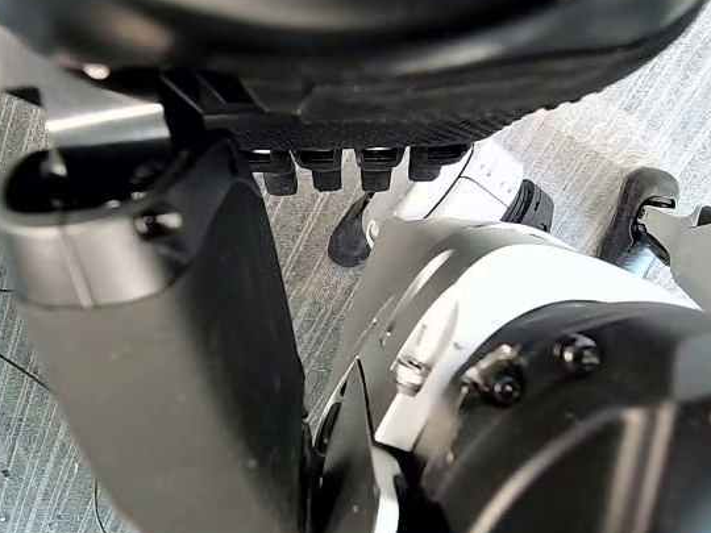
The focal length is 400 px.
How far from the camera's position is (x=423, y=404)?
0.289ft

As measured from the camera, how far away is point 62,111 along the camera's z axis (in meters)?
0.05

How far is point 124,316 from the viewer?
0.05m

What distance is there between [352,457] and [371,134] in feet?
0.24

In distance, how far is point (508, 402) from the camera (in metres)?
0.07

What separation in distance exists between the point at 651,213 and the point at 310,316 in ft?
1.63

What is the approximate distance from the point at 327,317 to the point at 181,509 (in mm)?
585

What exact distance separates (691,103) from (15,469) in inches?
52.01

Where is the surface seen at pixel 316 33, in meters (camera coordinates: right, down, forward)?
(-0.004, -0.026, 0.044)

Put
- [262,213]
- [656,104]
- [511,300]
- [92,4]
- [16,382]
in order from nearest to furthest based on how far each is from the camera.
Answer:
[92,4] < [262,213] < [511,300] < [656,104] < [16,382]

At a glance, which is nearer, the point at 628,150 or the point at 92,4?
the point at 92,4

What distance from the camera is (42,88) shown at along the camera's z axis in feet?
0.16

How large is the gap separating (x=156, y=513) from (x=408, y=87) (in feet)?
0.24

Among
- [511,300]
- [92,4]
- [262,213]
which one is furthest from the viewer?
[511,300]

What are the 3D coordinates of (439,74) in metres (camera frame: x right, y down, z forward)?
(0.010, -0.024, 0.050)

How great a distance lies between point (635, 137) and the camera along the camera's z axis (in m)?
0.54

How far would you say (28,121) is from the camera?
0.62 meters

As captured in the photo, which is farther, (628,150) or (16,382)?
(16,382)

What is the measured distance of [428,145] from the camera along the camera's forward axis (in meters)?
0.10

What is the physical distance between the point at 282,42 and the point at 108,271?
3.2cm

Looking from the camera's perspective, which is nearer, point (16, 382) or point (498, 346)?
point (498, 346)

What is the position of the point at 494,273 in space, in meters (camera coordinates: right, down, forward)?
(0.035, 0.002, 0.102)

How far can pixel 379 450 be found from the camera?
85 millimetres
